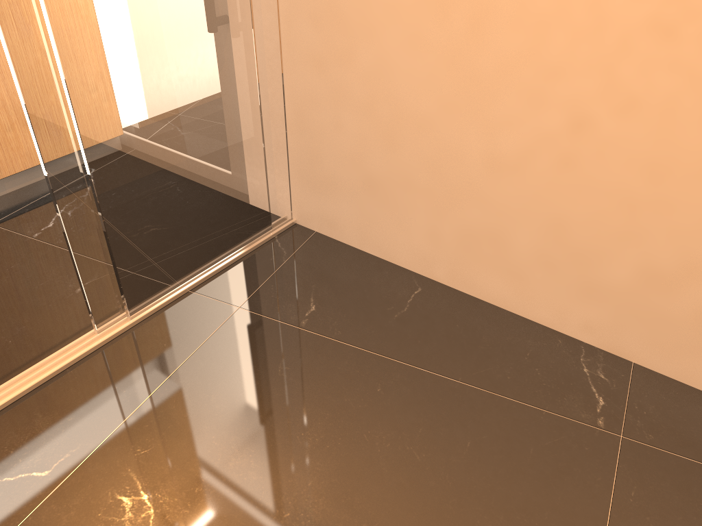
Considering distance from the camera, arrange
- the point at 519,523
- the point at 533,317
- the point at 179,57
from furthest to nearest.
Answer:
the point at 533,317 → the point at 179,57 → the point at 519,523

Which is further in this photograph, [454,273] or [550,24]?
[454,273]

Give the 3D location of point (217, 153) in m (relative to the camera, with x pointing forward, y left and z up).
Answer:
(2.21, 0.49, 0.40)

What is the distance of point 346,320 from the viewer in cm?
218

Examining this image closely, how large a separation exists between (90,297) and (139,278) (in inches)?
6.9

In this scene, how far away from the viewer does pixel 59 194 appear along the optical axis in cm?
180

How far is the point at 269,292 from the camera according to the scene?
7.59 feet

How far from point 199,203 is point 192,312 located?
401 millimetres

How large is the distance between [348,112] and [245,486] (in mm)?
1341

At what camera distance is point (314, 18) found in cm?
214

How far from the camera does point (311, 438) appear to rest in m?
1.75

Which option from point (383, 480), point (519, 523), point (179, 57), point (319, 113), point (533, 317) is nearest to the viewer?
point (519, 523)

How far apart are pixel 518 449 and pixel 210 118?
1473 millimetres

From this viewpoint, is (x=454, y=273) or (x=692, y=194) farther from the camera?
(x=454, y=273)

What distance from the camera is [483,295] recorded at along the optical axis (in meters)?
2.26

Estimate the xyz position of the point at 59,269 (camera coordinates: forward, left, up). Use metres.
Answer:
(2.44, 1.17, -0.03)

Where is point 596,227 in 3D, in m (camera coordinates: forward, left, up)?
(1.86, -0.75, 0.11)

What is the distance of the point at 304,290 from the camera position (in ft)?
7.64

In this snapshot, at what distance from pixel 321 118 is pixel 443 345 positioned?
38.6 inches

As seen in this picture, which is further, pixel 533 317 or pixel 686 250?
pixel 533 317

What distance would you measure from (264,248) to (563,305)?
1211 mm

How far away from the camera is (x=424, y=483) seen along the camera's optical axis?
163 cm

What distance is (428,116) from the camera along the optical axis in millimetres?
2046
